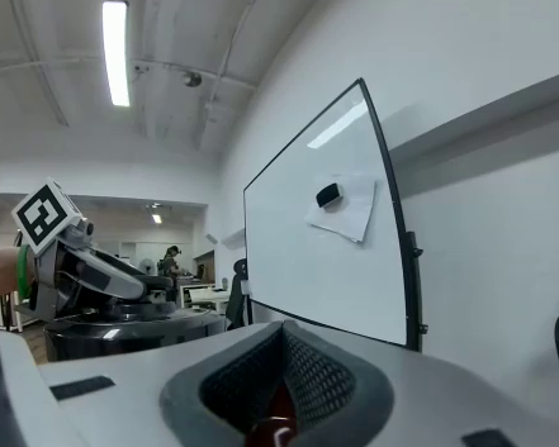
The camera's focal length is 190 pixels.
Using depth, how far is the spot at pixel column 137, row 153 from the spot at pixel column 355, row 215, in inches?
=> 132.4
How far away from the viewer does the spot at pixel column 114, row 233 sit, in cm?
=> 356.7
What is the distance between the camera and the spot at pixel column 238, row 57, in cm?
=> 153.9
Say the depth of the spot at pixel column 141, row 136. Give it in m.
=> 2.624
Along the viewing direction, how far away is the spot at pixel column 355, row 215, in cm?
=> 58.6
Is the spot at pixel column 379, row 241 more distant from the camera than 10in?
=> Yes
